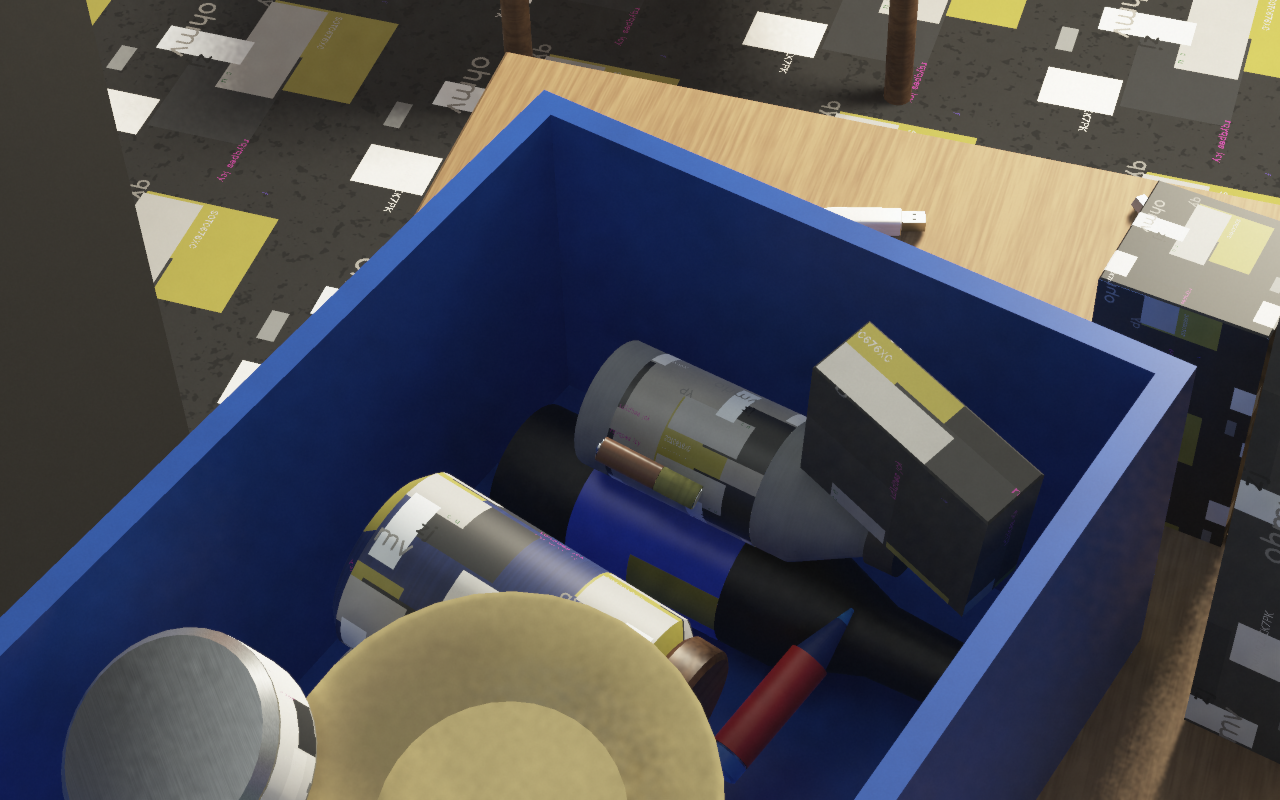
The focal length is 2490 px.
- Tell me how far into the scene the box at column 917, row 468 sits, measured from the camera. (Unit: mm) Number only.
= 890
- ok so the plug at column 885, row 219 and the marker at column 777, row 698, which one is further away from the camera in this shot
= plug
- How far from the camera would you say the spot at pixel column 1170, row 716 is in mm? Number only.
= 1035
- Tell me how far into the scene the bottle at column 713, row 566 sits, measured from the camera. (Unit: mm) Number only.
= 1022
